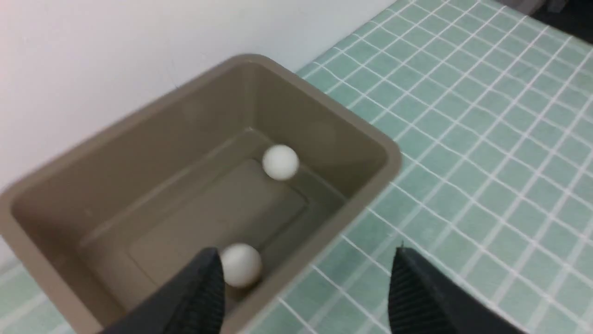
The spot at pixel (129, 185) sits 423 millimetres from the camera.
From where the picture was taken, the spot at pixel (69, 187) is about 370 millimetres away.
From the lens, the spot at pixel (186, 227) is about 434 millimetres away.
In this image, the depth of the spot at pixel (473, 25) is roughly 688 millimetres.
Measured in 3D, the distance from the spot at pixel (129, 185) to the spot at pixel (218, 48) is 169 millimetres.
